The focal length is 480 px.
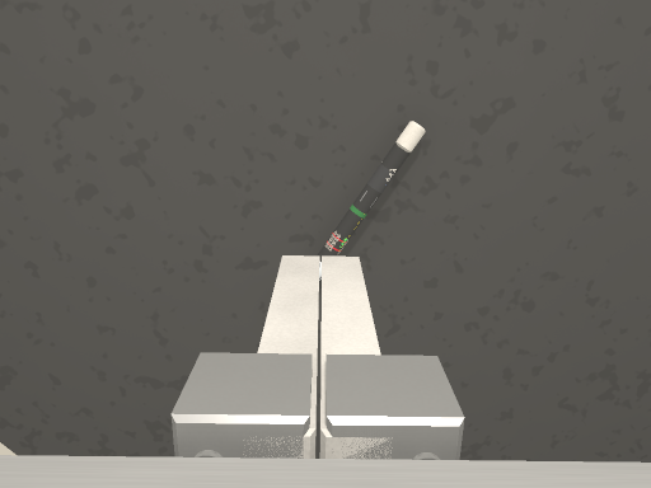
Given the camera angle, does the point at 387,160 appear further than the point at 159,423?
No

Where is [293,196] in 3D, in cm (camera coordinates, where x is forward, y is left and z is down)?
(22.0, 1.5, -2.2)

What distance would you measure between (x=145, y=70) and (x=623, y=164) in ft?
0.701

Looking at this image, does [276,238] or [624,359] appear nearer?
[276,238]

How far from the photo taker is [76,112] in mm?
205

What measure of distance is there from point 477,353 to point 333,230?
101mm

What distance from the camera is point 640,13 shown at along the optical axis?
7.80 inches

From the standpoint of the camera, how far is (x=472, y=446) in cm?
27.1

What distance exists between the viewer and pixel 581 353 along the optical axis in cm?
25.2

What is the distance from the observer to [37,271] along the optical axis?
0.749 feet

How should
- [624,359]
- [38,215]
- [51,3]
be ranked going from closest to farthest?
[51,3] → [38,215] → [624,359]

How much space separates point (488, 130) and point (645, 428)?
19.6 cm

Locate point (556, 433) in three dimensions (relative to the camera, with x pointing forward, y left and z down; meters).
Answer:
(0.269, -0.129, 0.106)

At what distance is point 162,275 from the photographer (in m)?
0.231

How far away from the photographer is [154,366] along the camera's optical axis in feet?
0.812

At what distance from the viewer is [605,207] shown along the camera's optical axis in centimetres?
22.6

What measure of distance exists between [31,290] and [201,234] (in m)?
0.088
